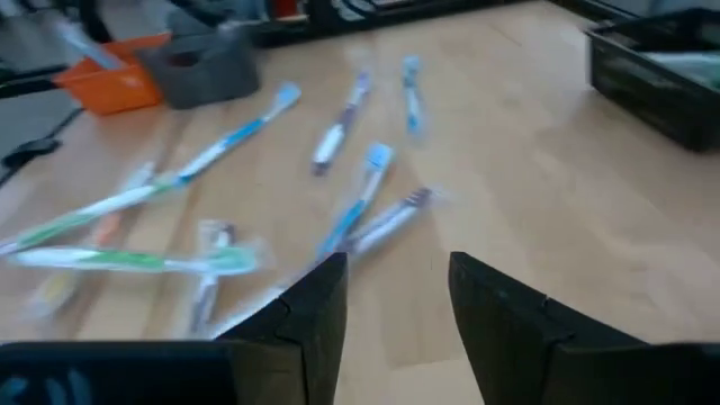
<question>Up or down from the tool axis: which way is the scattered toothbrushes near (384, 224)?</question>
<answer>Down.</answer>
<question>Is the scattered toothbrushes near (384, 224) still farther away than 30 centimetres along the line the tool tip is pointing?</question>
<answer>No.</answer>
